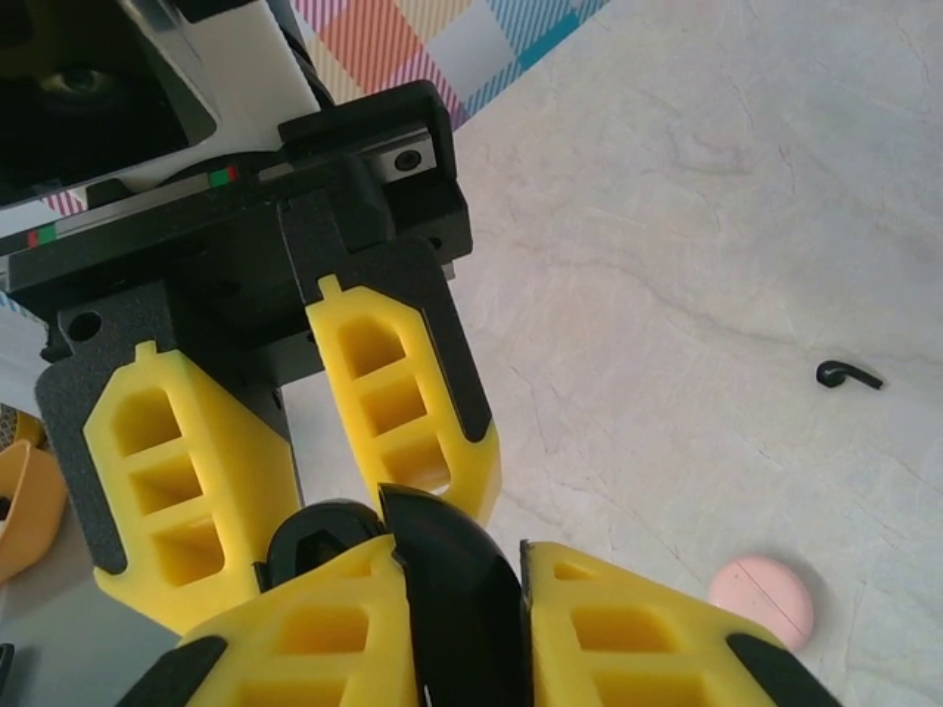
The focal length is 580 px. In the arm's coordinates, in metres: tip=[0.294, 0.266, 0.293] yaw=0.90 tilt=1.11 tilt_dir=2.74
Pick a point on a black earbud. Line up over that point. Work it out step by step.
Black earbud: at (833, 371)
Going straight down, the gripper lands at: (473, 573)
Error right in the image ≈ 0.098 m
Error up in the image ≈ 0.155 m
Image right, in the arm's axes = (cos(yaw), sin(yaw)) = (cos(0.90), sin(0.90)) = (0.622, 0.783)
Image up, in the arm's axes = (-sin(yaw), cos(yaw)) = (-0.783, 0.622)
Move = error right × image right + error up × image up = 0.098 × (0.622, 0.783) + 0.155 × (-0.783, 0.622) = (-0.060, 0.173) m
Goal = tip + move = (0.294, 0.266) + (-0.060, 0.173) = (0.234, 0.439) m
Distance to move = √((-0.060)² + 0.173²) = 0.183 m
Already lined up (within 0.02 m)? 0.183 ≥ 0.02, so no
